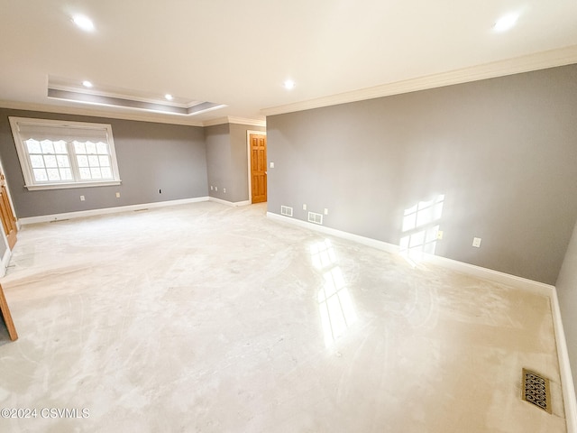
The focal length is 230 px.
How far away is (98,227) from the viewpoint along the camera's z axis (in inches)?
183

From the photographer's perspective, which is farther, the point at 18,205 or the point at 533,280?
the point at 18,205

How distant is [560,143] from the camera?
2293 mm

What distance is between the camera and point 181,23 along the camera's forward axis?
1.80m

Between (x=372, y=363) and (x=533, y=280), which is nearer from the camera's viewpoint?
(x=372, y=363)

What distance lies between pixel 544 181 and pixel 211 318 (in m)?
3.62

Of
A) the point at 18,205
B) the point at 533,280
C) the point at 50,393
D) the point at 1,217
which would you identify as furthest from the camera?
the point at 18,205

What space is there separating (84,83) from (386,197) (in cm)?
512

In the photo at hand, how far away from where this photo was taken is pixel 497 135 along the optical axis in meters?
2.59

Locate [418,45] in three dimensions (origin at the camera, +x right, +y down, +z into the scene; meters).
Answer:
(1.18, -1.54, 2.10)

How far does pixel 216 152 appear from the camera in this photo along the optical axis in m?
6.69

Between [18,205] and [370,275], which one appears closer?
[370,275]

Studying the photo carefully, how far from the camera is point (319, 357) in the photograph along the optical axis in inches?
68.0

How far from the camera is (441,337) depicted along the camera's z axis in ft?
6.31

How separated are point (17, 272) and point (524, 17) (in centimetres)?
560

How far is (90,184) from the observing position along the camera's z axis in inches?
213

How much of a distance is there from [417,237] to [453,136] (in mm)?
1390

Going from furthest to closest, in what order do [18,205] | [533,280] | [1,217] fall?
[18,205] > [1,217] > [533,280]

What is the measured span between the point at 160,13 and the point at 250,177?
502cm

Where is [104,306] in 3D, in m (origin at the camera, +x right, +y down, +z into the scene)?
(-1.81, 0.88, 2.28)

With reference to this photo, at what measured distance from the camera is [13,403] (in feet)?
4.50

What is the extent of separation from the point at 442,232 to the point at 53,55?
491 cm

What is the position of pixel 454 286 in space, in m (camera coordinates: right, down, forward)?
(1.92, 0.81, 2.68)
